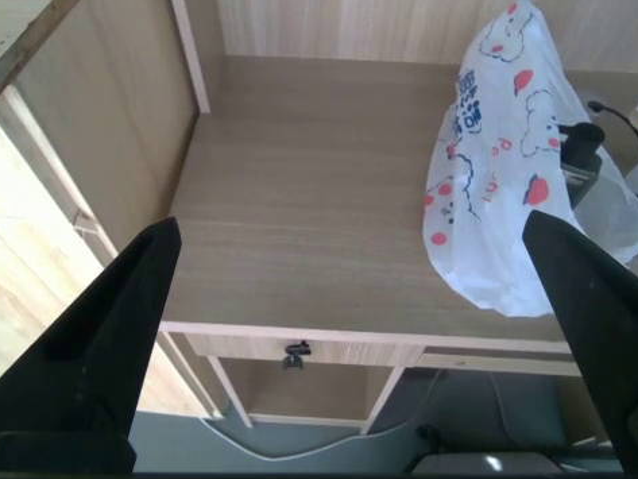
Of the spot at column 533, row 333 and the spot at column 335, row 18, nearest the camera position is the spot at column 533, row 333.
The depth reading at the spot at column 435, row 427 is 108.2 cm.
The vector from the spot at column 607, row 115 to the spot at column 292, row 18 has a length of 49.4 cm.
